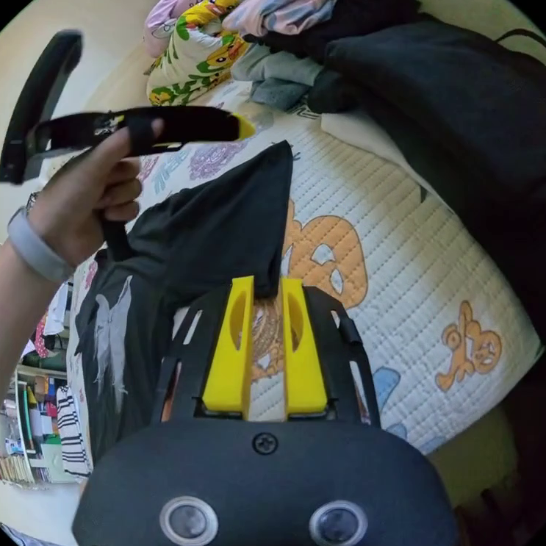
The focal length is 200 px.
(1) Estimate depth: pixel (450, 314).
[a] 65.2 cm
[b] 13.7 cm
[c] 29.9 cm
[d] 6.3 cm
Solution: [b] 13.7 cm
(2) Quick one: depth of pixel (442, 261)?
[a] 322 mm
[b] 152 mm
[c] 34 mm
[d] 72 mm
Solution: [b] 152 mm
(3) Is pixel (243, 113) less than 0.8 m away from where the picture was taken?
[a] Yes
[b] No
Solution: [a] Yes
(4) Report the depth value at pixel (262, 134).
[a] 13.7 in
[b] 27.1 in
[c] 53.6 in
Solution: [a] 13.7 in
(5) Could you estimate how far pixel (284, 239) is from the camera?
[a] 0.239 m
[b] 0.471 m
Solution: [a] 0.239 m
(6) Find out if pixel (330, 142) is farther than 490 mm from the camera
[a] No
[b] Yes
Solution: [a] No
